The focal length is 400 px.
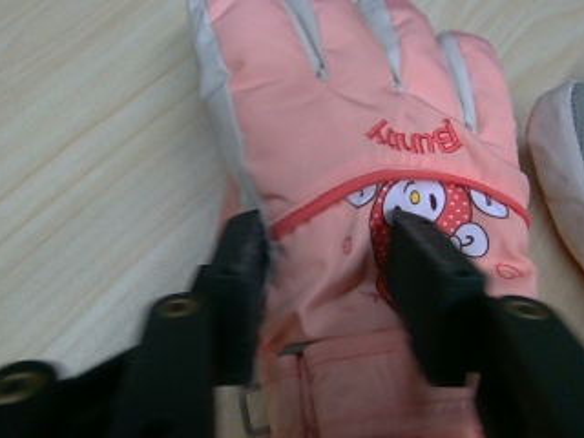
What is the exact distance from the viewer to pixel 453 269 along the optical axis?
73 mm

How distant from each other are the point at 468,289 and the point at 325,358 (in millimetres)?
33

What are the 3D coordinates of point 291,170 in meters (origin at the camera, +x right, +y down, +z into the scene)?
(0.000, -0.012, 0.098)

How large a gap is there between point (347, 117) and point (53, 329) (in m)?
0.116

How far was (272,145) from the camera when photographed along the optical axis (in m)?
0.100

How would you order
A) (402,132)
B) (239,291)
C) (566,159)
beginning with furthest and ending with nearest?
(566,159)
(402,132)
(239,291)

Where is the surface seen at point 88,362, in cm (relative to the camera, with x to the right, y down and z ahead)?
(-6.6, 4.6, 12.7)

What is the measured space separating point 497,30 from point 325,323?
6.18 inches

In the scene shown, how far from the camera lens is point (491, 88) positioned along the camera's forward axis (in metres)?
0.124

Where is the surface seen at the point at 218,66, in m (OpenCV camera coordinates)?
(-0.021, -0.043, 0.111)

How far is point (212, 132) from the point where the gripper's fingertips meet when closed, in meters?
0.070

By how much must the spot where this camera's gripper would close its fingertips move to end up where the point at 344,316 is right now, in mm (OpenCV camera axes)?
(2, 15, -22)

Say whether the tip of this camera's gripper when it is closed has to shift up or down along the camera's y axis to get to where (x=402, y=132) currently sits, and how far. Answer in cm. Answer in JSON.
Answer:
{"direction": "up", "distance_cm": 3.0}

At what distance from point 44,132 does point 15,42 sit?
1.88 inches

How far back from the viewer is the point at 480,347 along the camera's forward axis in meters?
0.070

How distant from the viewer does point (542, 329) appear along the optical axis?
0.204ft

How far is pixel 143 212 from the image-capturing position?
5.64 inches

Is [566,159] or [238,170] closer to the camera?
[238,170]

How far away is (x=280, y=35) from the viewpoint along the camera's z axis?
0.114 metres

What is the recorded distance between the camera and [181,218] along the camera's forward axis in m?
0.142

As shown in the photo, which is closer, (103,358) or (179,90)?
(103,358)

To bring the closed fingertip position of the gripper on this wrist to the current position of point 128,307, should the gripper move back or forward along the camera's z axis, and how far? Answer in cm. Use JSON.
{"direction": "forward", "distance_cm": 1.9}

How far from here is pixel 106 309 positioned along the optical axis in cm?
13.3

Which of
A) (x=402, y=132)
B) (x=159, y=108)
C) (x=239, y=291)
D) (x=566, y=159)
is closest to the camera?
(x=239, y=291)

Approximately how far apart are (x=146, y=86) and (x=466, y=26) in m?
0.139

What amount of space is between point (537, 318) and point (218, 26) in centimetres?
10.8
